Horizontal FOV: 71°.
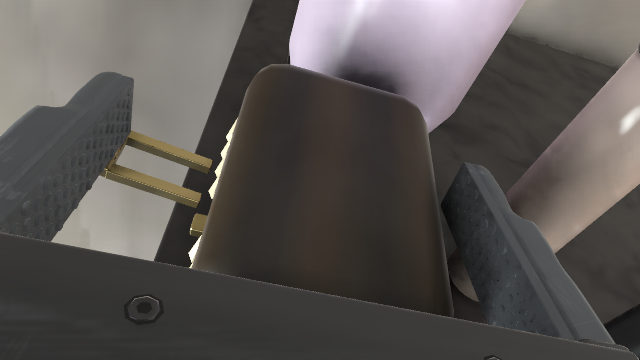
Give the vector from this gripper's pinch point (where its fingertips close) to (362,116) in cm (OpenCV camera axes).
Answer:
(2.2, -1.2, 0.9)

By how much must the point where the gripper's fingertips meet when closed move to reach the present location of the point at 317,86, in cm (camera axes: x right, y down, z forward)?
(0.5, -2.3, 1.4)

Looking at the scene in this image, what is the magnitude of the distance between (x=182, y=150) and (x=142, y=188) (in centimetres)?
2.1

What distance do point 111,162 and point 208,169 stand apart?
3.2 cm

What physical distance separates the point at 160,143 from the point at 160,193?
0.02 metres

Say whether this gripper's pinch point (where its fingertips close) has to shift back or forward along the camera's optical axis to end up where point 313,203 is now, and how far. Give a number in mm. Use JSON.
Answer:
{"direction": "back", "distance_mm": 24}

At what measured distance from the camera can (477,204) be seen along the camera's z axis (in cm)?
14.0

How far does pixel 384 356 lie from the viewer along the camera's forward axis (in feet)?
0.20

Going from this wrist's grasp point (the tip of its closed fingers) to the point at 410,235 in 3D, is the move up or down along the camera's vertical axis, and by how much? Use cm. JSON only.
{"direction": "down", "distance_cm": 2.7}

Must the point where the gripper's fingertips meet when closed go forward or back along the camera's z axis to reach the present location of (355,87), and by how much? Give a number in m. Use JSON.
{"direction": "forward", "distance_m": 0.021}

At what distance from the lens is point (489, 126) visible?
33.3 cm

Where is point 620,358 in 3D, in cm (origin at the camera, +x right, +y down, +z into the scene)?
(5.0, 3.0, 7.5)

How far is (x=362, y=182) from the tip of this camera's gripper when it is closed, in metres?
0.03

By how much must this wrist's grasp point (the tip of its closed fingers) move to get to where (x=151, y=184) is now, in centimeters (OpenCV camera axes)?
(-4.8, 1.3, -0.9)

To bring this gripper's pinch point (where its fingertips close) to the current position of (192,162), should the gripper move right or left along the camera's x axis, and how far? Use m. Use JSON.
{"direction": "left", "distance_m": 0.038}

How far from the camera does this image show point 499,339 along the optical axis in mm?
70

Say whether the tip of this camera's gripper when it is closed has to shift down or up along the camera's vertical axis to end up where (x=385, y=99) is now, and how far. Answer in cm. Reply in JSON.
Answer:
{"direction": "up", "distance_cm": 2.0}

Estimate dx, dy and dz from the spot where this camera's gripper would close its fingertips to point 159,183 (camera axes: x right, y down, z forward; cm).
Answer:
(-4.6, 1.2, -0.7)

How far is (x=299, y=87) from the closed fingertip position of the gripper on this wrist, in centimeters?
2.5

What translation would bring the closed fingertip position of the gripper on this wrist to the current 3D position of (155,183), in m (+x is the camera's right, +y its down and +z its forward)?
(-0.047, 0.012, -0.008)
